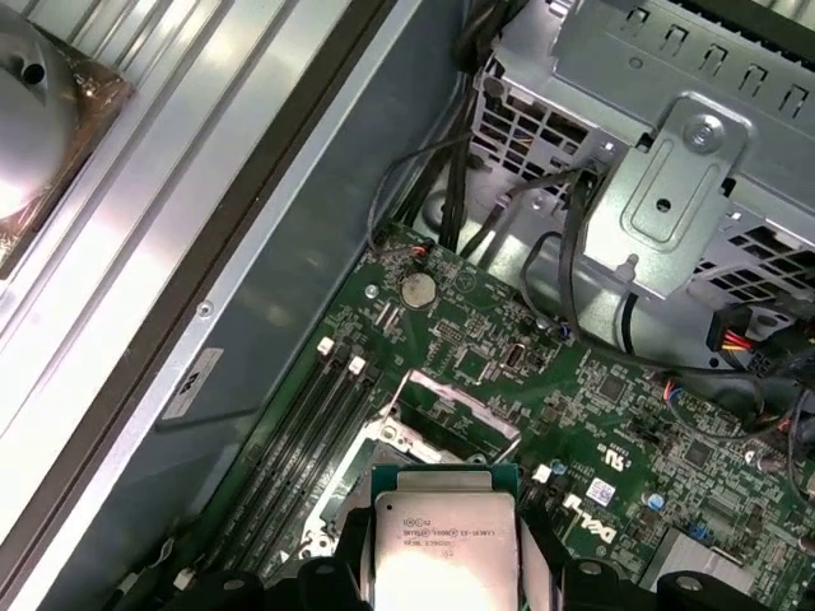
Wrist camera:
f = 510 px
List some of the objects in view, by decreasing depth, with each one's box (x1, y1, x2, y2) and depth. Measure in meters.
1. black cable: [393, 148, 451, 227]; 0.316 m
2. black cable: [460, 204, 506, 258]; 0.313 m
3. black cable: [438, 83, 475, 252]; 0.311 m
4. gray rounded plastic object: [0, 4, 76, 218]; 0.310 m
5. black cable: [520, 230, 562, 326]; 0.299 m
6. black cable: [620, 293, 639, 355]; 0.294 m
7. black cable: [506, 168, 583, 199]; 0.285 m
8. green motherboard: [197, 225, 815, 611]; 0.281 m
9. black cable: [722, 299, 802, 320]; 0.275 m
10. black cable: [665, 384, 795, 442]; 0.268 m
11. black cable: [786, 390, 811, 508]; 0.265 m
12. black cable: [365, 131, 471, 255]; 0.263 m
13. black cable: [452, 3, 498, 74]; 0.242 m
14. black cable: [558, 173, 758, 384]; 0.225 m
15. metal drive bracket: [585, 97, 749, 298]; 0.213 m

